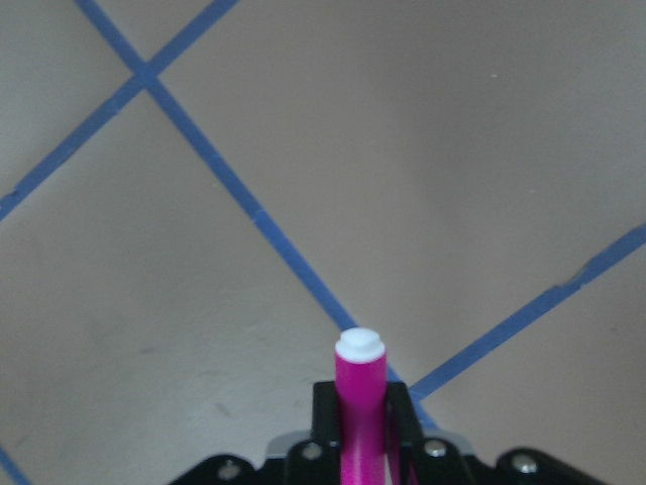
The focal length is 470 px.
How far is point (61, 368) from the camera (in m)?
0.29
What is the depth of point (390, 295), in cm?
26.4
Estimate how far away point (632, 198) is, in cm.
24.3
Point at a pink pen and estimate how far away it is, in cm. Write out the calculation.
Location: (359, 348)
Edge pixels: (339, 406), (385, 406)
Apparent span = 385 - 339 = 46 px
Actual span ≈ 1.4 cm
Distance from the camera = focal length × actual span / apparent span = 470 × 1.4 / 46 = 14.3 cm
